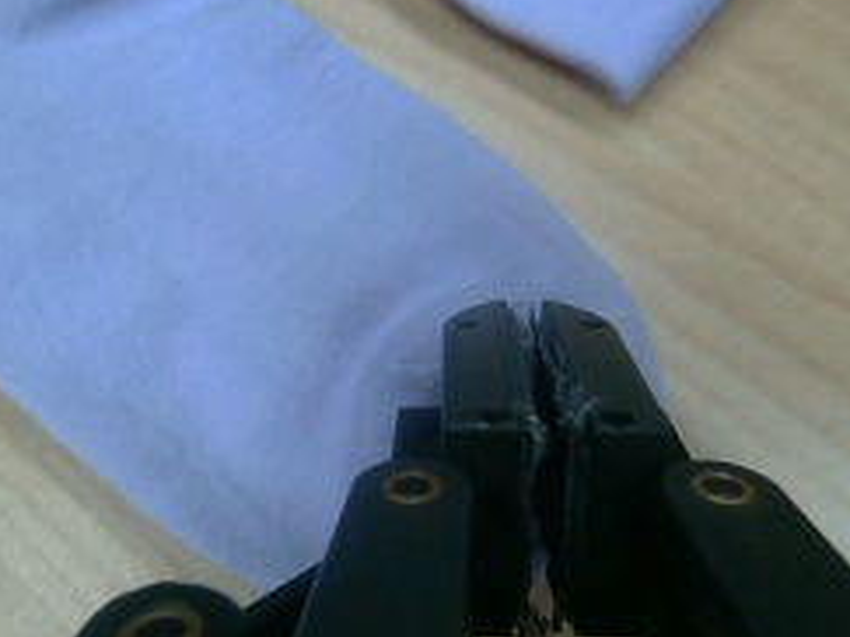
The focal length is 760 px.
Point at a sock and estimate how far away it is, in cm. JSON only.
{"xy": [183, 222], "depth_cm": 10.9}
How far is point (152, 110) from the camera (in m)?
0.134
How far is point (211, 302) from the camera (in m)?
0.101
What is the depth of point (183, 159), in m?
0.130
